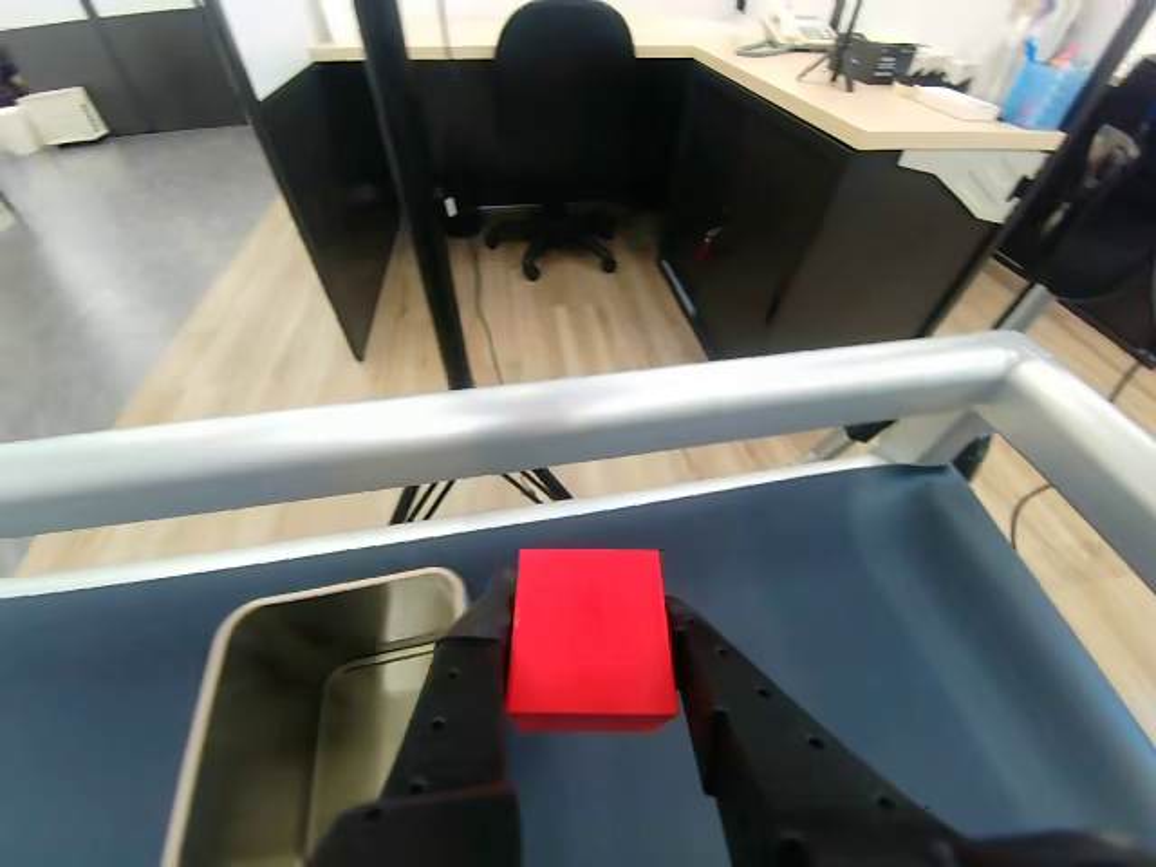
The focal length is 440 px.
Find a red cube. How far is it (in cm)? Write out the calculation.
Location: (586, 640)
Endpoints: (512, 641), (669, 641)
Span in the image = 669 − 512 = 157 px
Actual span ≈ 4.0 cm
Depth = focal length × actual span / span in the image = 440 × 4.0 / 157 = 11.2 cm
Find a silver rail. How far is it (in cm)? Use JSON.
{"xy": [540, 425], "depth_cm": 20.3}
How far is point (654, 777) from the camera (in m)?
0.197
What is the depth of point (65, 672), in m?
0.217
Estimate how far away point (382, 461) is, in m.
0.201
